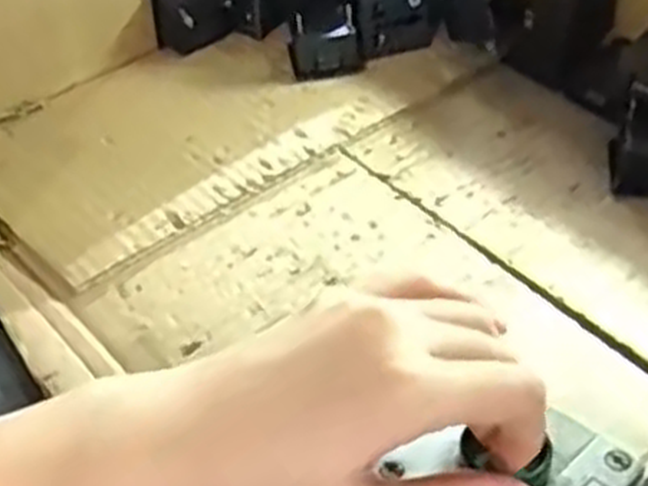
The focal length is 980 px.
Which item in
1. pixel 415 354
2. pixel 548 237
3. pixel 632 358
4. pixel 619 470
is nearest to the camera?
pixel 415 354

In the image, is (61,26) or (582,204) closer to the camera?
(582,204)

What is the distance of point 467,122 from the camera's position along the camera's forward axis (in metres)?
0.536

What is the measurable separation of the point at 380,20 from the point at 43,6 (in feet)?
0.621

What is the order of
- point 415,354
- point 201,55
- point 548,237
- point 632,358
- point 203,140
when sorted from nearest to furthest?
point 415,354, point 632,358, point 548,237, point 203,140, point 201,55

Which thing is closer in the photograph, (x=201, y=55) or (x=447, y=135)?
(x=447, y=135)

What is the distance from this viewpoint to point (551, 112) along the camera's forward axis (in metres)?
0.542

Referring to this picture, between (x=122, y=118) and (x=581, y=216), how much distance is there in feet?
0.829

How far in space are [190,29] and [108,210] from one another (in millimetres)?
153

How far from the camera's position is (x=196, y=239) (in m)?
0.469

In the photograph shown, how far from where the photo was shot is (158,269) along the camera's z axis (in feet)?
1.495

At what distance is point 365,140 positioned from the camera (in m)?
0.522

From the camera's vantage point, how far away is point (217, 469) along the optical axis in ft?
0.875

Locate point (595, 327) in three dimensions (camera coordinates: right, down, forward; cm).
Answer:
(11.8, 3.7, 43.2)

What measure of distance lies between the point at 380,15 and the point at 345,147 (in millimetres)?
92

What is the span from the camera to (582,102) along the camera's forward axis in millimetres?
545

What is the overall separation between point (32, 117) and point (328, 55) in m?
0.173

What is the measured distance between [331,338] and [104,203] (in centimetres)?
25.8

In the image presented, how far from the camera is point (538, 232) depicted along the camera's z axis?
47.4 centimetres

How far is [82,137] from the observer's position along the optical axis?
53.5cm

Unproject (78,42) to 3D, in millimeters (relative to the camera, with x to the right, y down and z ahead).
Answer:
(-144, -118, 575)

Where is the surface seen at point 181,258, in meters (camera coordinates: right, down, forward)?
(-0.067, 0.007, 0.460)

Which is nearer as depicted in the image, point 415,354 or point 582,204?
point 415,354
